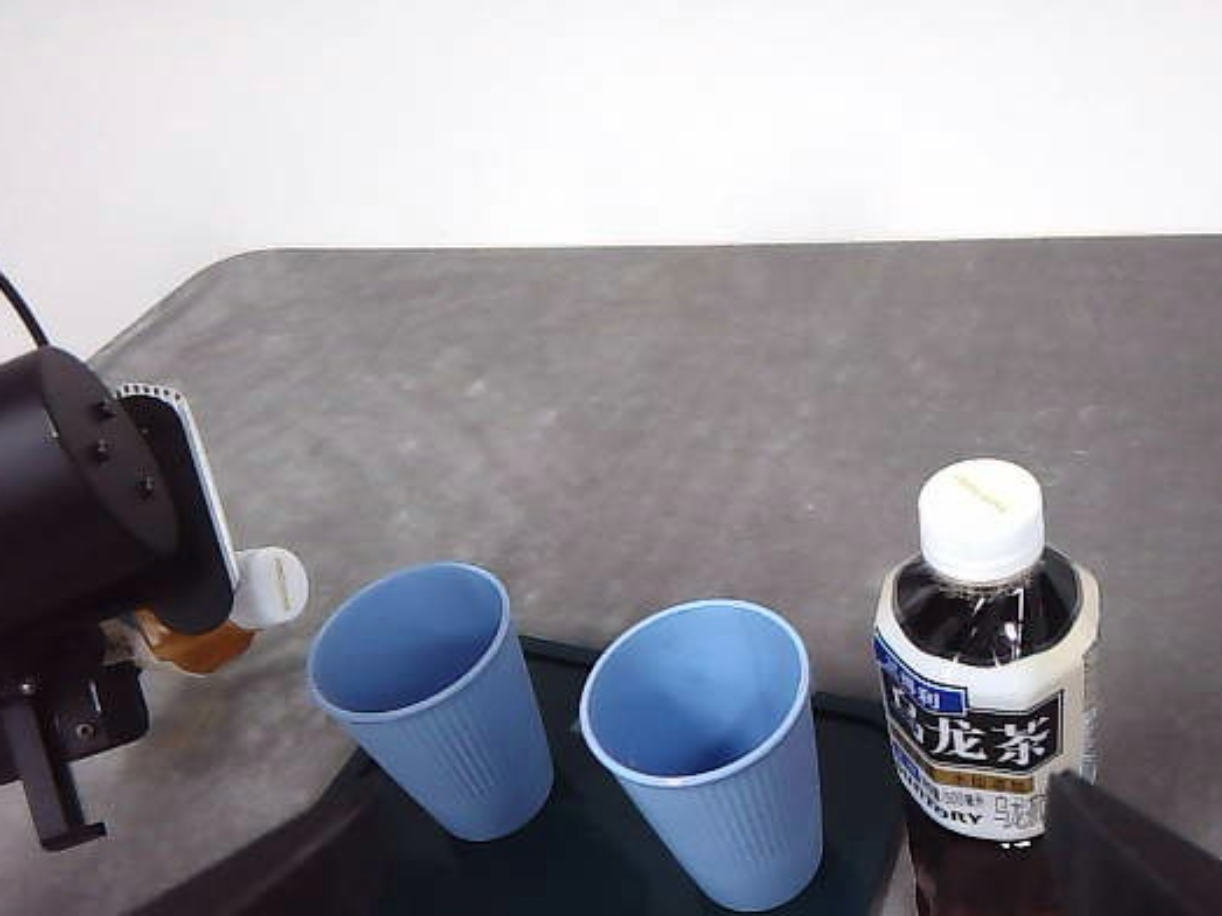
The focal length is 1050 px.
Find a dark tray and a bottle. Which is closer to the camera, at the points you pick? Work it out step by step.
Dark tray: at (573, 910), depth ≈ 43.1 cm
Bottle: at (984, 641), depth ≈ 26.9 cm
Compare the depths: 26.9 < 43.1
Answer: bottle
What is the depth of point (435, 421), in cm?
72.0
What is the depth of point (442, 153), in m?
0.84
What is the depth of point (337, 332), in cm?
84.1
